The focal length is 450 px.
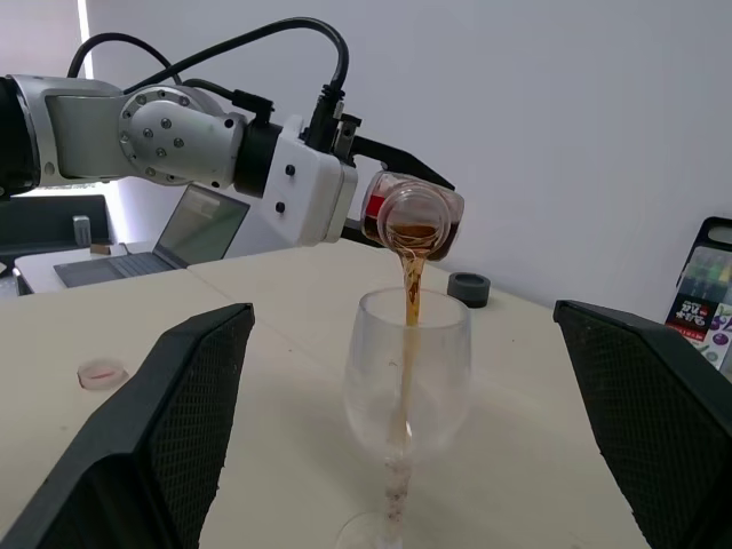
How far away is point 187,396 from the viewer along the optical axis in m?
0.066

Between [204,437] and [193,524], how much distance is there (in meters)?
0.013

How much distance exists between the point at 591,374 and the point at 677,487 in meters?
0.026

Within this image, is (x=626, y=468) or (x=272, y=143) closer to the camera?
(x=626, y=468)

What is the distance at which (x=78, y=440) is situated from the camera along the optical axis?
5.8 cm

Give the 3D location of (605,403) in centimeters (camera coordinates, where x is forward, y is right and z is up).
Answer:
(8.2, 4.5, -2.3)

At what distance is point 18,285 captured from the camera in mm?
982

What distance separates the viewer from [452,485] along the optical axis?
32.8cm

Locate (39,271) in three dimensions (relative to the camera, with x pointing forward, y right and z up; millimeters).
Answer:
(984, -704, 9)

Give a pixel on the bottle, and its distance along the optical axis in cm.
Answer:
[414,217], 21.9 cm

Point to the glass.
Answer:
[407,383]

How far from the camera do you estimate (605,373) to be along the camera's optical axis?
0.082 meters

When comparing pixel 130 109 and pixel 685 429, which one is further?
pixel 130 109

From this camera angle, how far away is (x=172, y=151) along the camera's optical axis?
25.8 cm

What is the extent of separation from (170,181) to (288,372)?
246 millimetres

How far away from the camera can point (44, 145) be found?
24.6 cm

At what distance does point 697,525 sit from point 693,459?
1.0 cm

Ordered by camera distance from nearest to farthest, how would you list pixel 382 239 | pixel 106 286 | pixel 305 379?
pixel 382 239
pixel 305 379
pixel 106 286

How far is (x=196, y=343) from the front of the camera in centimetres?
7.3
